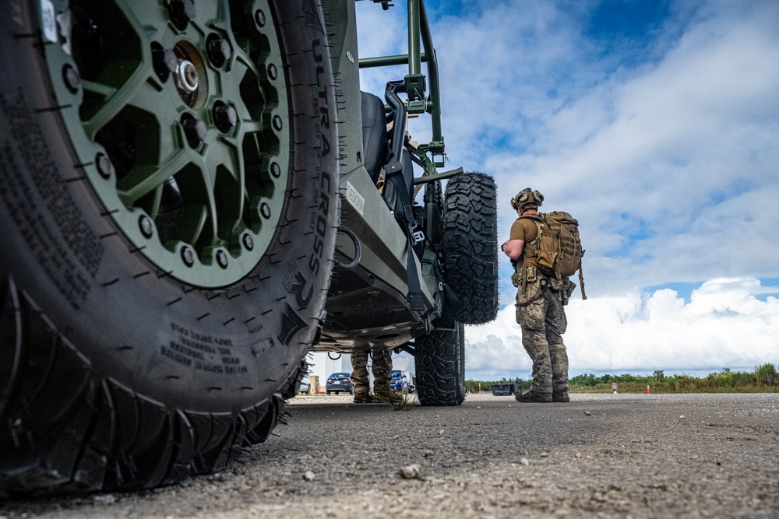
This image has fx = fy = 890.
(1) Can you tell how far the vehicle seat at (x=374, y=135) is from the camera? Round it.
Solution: 460 centimetres
